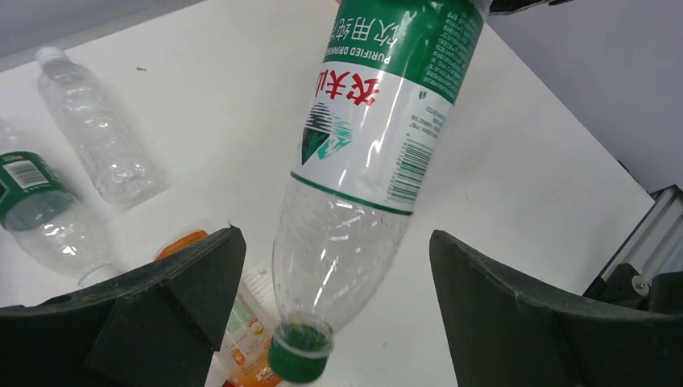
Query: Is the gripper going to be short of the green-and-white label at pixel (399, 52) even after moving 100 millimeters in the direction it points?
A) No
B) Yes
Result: A) No
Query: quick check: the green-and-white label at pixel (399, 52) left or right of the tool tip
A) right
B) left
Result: A) right
